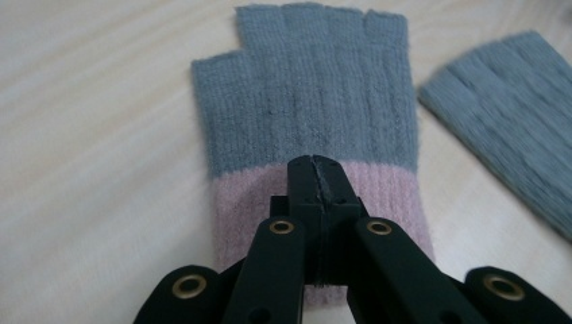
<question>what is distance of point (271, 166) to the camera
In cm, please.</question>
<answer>11.2cm.</answer>
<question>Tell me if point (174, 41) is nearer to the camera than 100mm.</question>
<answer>No.</answer>
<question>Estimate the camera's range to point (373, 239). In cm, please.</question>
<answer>6.7cm.</answer>
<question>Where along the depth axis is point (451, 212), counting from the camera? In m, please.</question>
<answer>0.130m.</answer>
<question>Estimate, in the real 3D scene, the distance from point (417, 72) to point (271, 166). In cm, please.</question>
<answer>10.7cm.</answer>
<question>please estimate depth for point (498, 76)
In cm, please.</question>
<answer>15.6cm.</answer>
